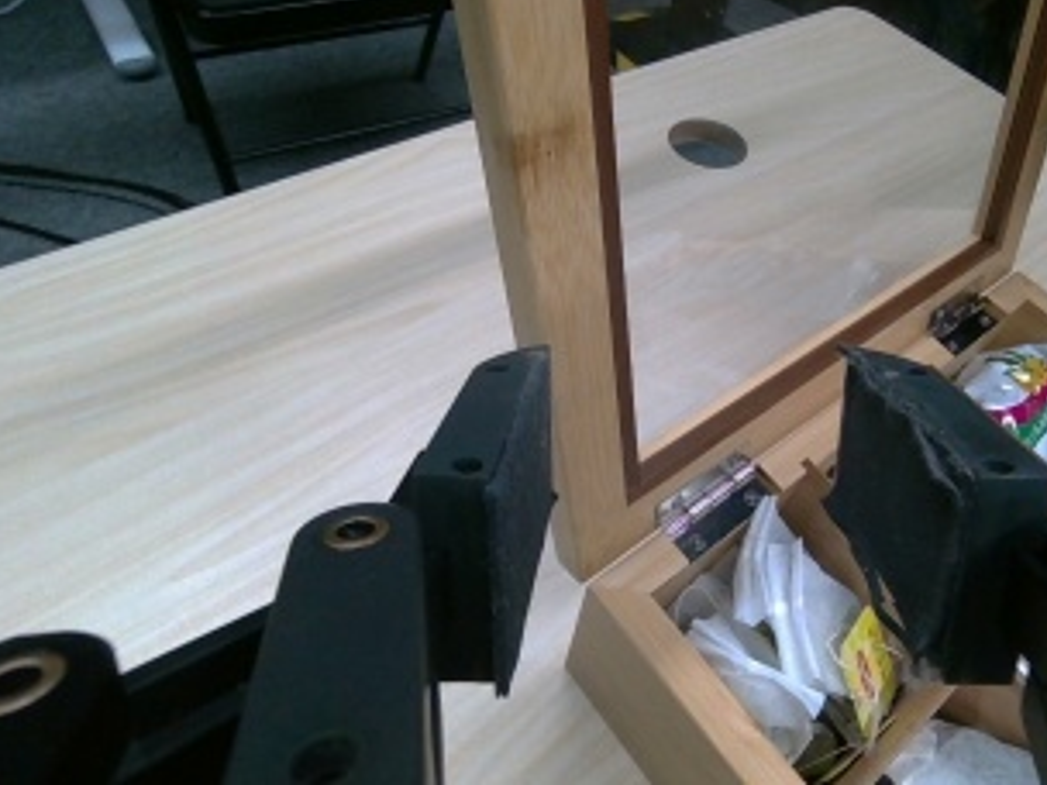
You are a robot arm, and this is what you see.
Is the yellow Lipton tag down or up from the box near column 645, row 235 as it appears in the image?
down

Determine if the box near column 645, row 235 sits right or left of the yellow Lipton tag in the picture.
left

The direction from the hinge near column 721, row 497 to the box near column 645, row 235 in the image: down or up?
up

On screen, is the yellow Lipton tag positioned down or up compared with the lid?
down

